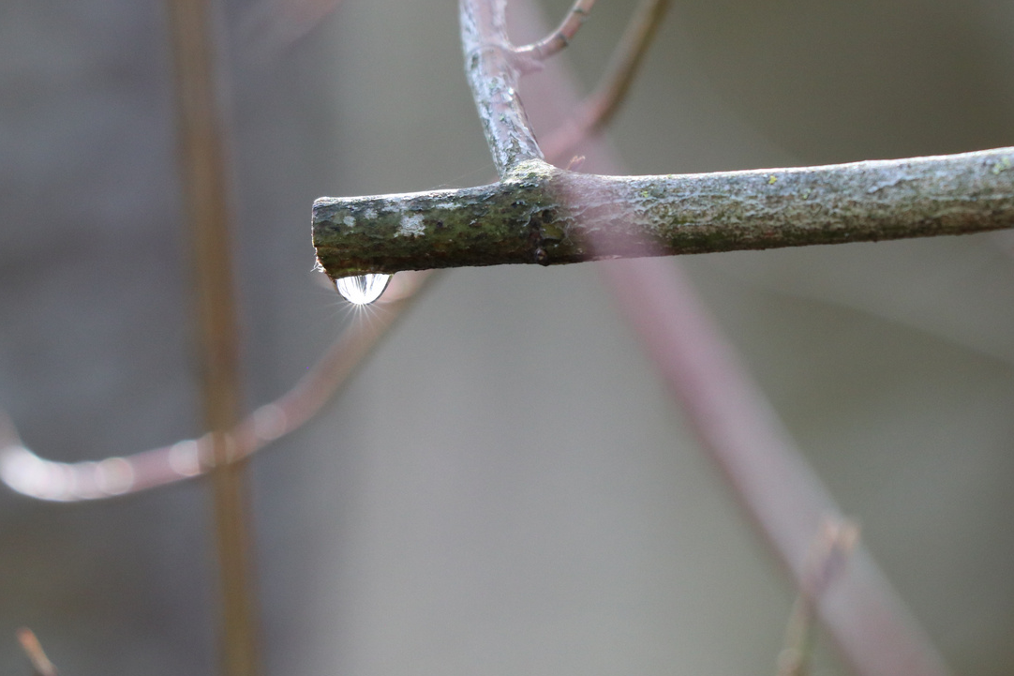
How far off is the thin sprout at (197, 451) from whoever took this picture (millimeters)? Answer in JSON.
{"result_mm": 132}
